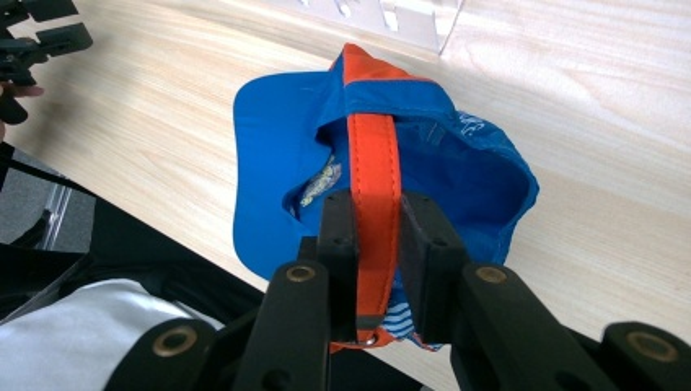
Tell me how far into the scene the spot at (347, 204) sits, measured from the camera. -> 4.0 in
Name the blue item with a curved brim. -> A baseball cap
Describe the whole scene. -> A black gripper reaches over a pale wooden table and has its jaws on either side of the orange strap of a blue cap. Another black device is partly visible at the upper left, near someone's fingers. White fabric and dark areas show at the lower left, beyond the table edge.
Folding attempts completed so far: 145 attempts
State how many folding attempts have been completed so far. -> So far, 145 attempts have been completed.
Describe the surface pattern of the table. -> The table has a pale, light-brown wood grain pattern.
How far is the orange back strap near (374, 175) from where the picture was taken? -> 4.5 in
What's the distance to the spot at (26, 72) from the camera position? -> 12.6 in
